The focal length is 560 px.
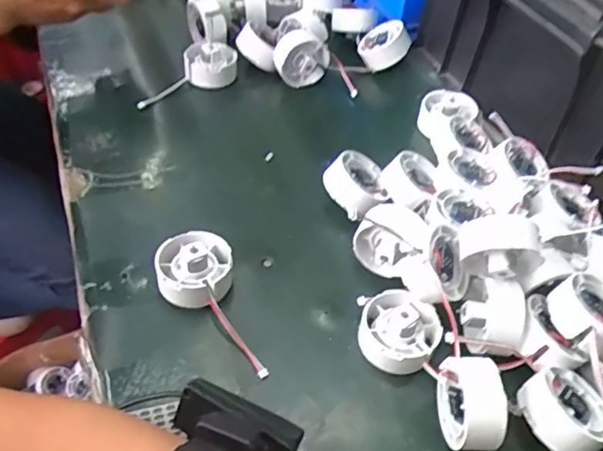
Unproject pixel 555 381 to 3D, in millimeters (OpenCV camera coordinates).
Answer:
(162, 100, 361)

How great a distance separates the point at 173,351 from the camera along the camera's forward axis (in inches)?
15.36

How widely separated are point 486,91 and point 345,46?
0.673 feet

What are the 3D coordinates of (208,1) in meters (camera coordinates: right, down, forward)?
(-0.109, -0.263, 0.663)

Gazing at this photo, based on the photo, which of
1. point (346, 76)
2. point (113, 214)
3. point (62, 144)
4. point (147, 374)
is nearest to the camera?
point (147, 374)

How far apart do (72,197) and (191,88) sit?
18.9 centimetres

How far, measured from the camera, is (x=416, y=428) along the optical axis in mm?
364

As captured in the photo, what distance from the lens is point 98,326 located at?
396mm

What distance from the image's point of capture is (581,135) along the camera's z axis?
18.72 inches

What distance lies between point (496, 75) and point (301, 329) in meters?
0.33

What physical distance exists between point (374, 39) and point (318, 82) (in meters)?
0.08

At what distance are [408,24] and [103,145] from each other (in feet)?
1.17

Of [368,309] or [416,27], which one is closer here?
[368,309]

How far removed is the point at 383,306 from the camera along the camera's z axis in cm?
41.1

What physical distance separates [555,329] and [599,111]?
189mm

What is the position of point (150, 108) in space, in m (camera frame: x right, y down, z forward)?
(-0.153, -0.119, 0.573)

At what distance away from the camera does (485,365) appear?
0.34 m

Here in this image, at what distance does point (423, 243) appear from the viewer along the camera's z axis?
1.260ft

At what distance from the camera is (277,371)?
1.284 ft

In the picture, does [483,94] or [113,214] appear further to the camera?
[483,94]

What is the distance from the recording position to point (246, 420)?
30.7 centimetres

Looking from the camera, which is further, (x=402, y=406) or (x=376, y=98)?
(x=376, y=98)

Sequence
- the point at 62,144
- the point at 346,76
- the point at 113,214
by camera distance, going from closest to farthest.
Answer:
the point at 113,214
the point at 62,144
the point at 346,76
